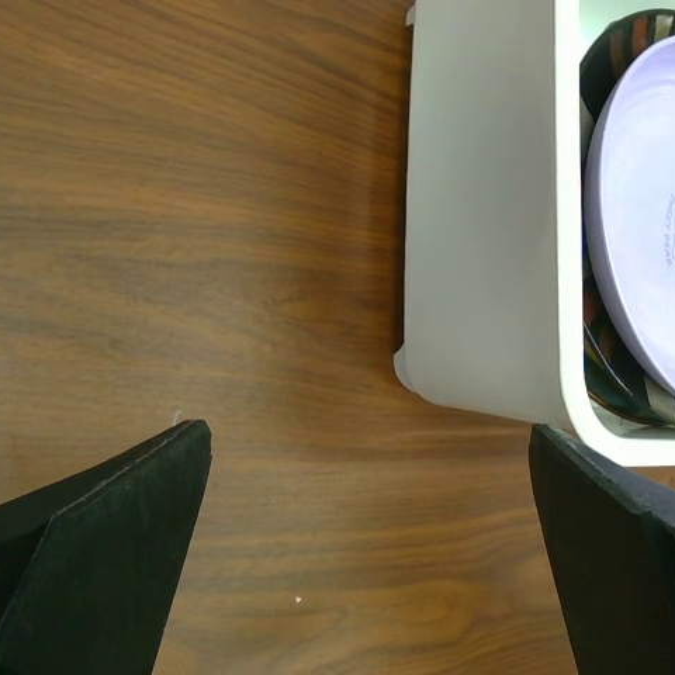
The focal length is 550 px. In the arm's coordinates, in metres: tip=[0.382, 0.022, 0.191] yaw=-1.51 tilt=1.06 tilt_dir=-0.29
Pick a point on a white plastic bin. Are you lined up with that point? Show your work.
White plastic bin: at (494, 341)
Going straight down, the gripper lands at: (208, 418)
Gap right in the image ≈ 0.101 m
Gap up in the image ≈ 0.038 m
Image right, in the arm's axes = (cos(yaw), sin(yaw)) = (cos(-1.51), sin(-1.51)) = (0.061, -0.998)
Image up, in the arm's axes = (-sin(yaw), cos(yaw)) = (0.998, 0.061)
Move = gap right × image right + gap up × image up = 0.101 × (0.061, -0.998) + 0.038 × (0.998, 0.061) = (0.044, -0.098) m
New position = tip + move = (0.382, 0.022) + (0.044, -0.098) = (0.426, -0.076) m
Distance to move = √(0.044² + (-0.098)²) = 0.107 m
Lined up (within 0.02 m)? 0.107 ≥ 0.02, so no
